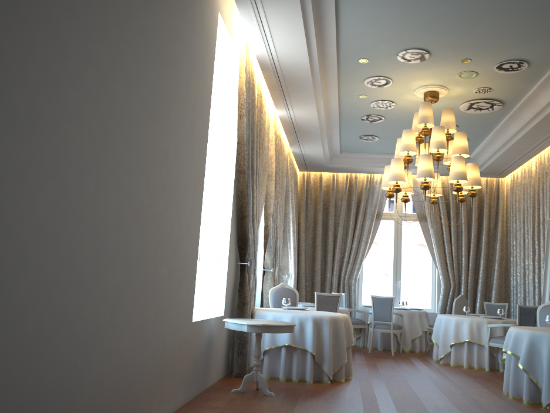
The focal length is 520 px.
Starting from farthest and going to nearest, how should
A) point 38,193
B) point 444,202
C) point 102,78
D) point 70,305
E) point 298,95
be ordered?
point 444,202
point 298,95
point 102,78
point 70,305
point 38,193

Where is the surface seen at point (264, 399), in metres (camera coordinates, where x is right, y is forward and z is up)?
(-0.11, 5.40, -2.00)

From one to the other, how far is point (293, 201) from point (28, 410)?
911 cm

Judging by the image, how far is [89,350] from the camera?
3.07 meters

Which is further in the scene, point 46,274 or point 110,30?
point 110,30

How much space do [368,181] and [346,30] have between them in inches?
270

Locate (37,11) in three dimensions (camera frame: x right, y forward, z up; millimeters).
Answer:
(-1104, 2426, 907)

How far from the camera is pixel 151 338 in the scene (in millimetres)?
4055

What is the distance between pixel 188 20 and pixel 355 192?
8.84 m

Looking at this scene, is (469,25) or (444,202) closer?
(469,25)

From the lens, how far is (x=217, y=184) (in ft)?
22.1

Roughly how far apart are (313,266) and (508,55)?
291 inches

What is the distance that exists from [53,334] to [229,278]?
4.04 metres

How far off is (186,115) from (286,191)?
6845 millimetres

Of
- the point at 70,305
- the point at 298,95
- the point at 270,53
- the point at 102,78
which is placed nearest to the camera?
the point at 70,305

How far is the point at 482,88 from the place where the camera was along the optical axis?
7.85 m

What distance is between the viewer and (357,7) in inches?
231

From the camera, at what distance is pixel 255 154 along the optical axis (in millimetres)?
7058

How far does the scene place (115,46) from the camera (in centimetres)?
323

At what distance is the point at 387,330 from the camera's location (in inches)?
395

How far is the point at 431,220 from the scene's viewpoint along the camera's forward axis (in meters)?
12.5

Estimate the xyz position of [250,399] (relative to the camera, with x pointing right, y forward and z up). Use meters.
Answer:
(-0.25, 5.38, -1.98)

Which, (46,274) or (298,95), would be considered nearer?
(46,274)
